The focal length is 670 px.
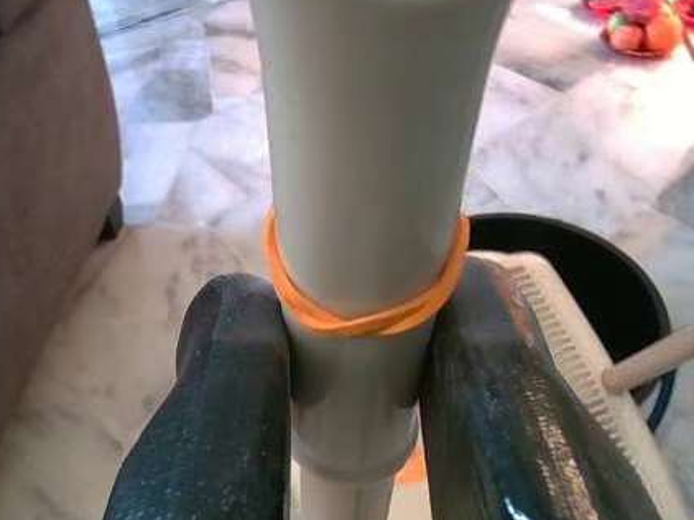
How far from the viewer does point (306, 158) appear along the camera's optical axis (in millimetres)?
66

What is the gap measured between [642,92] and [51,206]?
1158mm

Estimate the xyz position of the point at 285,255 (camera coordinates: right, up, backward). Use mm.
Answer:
(-7, 0, -77)

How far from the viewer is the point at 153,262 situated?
1.17 meters

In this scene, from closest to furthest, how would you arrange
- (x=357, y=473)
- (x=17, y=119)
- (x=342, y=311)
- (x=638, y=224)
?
(x=342, y=311) → (x=357, y=473) → (x=17, y=119) → (x=638, y=224)

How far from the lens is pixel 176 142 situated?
4.692ft

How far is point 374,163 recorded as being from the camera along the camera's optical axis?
0.219 ft

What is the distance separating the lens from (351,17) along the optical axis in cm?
8.2

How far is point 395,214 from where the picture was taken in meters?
0.07

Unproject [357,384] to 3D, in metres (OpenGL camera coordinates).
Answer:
(0.001, -0.016, -0.087)

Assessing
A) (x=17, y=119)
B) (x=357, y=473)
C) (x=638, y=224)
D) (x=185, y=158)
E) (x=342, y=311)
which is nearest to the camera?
(x=342, y=311)

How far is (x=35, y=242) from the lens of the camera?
0.85 meters

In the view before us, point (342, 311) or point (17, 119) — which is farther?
point (17, 119)

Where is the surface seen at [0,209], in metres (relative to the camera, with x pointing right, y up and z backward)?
(-0.420, 0.061, -0.789)

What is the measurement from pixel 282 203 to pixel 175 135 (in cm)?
144.8

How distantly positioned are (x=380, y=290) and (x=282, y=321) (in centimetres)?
1.8

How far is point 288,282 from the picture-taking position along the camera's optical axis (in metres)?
0.08

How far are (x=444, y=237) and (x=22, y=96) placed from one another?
0.89 metres

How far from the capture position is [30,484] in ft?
2.92

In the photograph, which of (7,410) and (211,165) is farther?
(211,165)

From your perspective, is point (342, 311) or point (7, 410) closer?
point (342, 311)

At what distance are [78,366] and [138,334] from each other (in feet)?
0.34

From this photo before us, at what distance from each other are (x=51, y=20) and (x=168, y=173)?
482 mm
